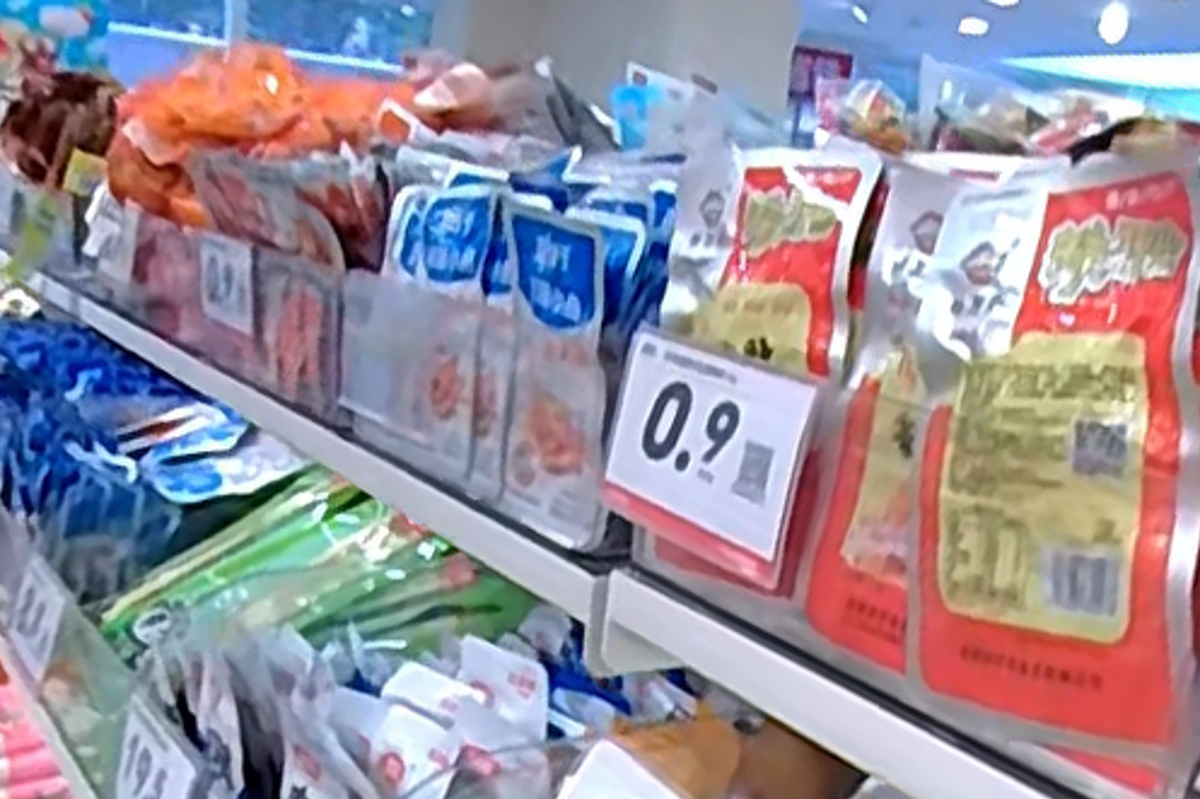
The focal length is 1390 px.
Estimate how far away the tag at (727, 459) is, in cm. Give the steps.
Edges: (739, 357), (690, 554)
Real size: about 6.5 cm
Size in the image = sqrt((739 - 690)^2 + (554 - 357)^2) = 203 px
Depth = focal length * real size / size in the image = 1390 * 6.5 / 203 = 44.5 cm
